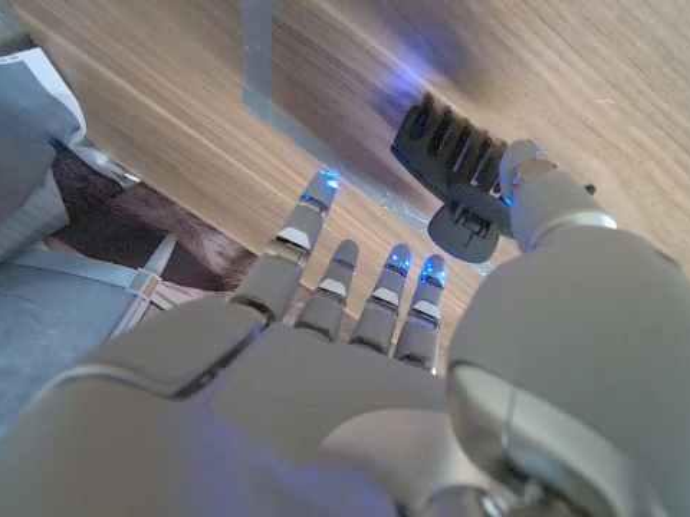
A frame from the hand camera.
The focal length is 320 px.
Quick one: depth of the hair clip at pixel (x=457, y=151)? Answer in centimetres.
16.2 centimetres
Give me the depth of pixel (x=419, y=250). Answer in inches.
11.0 inches
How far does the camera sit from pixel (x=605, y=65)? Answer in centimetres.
12.2 centimetres
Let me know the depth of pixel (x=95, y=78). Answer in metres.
0.342 metres
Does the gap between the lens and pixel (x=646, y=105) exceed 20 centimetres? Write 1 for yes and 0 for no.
0
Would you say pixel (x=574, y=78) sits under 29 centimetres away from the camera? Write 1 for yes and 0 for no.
1
